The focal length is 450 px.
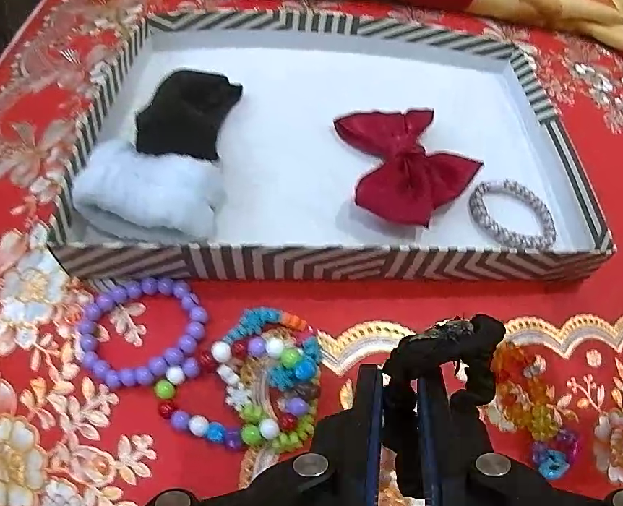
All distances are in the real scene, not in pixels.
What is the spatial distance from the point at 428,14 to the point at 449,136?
0.658ft

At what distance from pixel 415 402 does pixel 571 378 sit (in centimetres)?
16.8

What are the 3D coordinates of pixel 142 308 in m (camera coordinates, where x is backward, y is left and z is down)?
(-0.229, 0.093, 0.028)

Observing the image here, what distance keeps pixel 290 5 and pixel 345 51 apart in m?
0.102

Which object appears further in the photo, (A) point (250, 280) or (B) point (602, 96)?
(B) point (602, 96)

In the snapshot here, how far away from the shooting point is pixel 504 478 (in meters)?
0.067

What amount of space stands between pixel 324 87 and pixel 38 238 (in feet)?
0.759

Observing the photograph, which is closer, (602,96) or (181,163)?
(181,163)

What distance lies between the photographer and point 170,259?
21.5cm

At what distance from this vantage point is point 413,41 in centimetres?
34.7

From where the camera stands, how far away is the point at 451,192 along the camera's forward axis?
25.6 centimetres

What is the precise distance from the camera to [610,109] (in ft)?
1.216

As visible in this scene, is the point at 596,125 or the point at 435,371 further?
the point at 596,125

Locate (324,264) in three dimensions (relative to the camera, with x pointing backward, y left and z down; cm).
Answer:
(-22.5, -0.7, 0.6)

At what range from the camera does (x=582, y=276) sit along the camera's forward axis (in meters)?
0.250

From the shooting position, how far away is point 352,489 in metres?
0.074

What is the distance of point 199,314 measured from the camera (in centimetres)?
22.1
